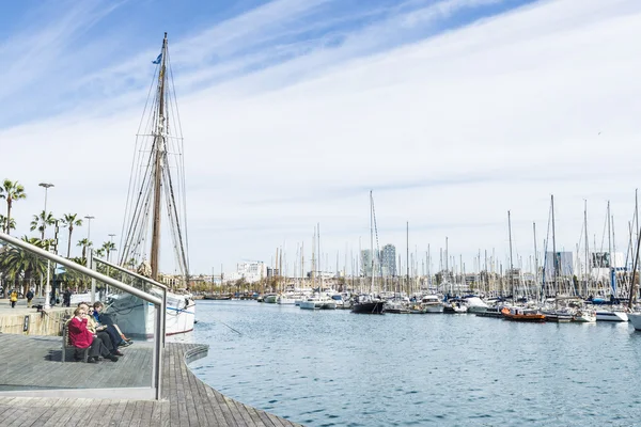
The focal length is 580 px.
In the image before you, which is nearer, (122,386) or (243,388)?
(122,386)

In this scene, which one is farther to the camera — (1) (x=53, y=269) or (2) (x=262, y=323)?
(2) (x=262, y=323)

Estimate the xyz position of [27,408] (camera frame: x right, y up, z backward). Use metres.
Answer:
(-5.30, -3.52, -10.56)

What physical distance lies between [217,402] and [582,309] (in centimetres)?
7323

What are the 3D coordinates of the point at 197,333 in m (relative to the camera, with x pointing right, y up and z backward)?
(-10.45, -10.18, -49.50)

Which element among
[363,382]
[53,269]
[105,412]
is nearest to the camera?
[105,412]

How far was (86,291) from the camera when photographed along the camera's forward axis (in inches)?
504

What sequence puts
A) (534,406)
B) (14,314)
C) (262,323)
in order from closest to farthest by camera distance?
(14,314) < (534,406) < (262,323)

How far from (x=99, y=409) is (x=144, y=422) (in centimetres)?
120

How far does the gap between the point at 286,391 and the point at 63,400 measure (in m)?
12.5

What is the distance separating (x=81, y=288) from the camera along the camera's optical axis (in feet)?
41.4

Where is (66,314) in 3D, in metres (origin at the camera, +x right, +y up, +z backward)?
(-5.24, -2.09, -12.08)

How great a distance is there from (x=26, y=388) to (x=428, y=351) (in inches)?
1242

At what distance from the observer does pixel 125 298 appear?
1251 cm

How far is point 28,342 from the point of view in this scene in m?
11.6

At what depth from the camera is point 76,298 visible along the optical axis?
12398mm

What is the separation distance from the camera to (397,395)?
22906 mm

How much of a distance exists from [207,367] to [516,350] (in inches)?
903

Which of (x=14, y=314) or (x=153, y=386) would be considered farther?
(x=14, y=314)

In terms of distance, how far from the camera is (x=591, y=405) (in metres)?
22.0

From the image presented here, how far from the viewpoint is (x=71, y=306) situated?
12445mm

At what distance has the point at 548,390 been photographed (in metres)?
25.0

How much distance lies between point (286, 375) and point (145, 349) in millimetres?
16279
